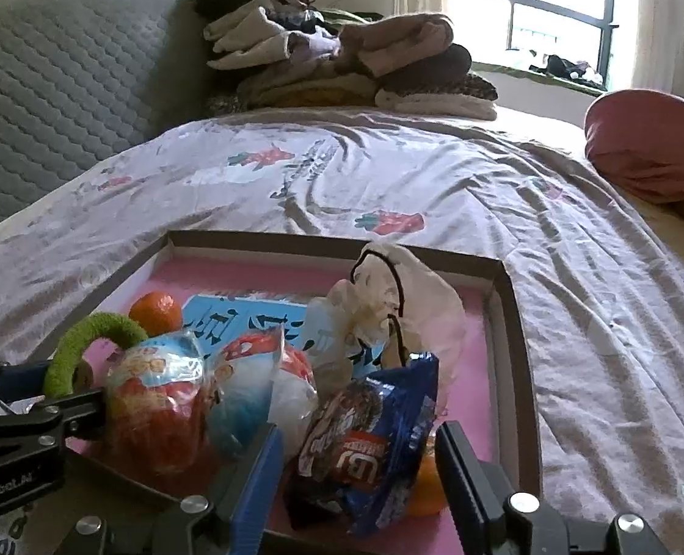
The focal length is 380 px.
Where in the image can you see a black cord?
(401, 301)

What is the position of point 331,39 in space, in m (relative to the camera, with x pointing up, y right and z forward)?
(0.957, -0.055, 1.276)

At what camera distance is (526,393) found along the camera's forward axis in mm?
164

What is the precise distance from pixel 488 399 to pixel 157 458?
0.564 feet

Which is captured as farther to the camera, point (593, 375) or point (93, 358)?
point (93, 358)

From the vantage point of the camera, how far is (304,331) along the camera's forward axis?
20.0 cm

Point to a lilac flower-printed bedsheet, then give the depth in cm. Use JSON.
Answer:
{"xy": [641, 366], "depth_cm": 20.3}

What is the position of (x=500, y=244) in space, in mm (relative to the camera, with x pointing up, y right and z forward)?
(37, 156, 350)

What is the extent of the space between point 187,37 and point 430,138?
3.332 ft

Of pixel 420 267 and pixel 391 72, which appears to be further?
pixel 391 72

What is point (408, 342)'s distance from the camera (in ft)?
0.55

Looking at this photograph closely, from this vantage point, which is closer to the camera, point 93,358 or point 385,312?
point 385,312

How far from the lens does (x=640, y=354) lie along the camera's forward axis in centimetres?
21.3

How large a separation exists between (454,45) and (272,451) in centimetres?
122.6

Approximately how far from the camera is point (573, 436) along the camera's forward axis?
165 millimetres

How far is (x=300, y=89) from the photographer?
45.11 inches

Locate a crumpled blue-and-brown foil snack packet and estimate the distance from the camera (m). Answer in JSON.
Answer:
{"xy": [372, 445], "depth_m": 0.112}

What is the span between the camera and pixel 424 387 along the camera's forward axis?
0.403 ft

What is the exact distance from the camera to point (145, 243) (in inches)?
14.39

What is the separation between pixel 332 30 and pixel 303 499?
162.5 centimetres
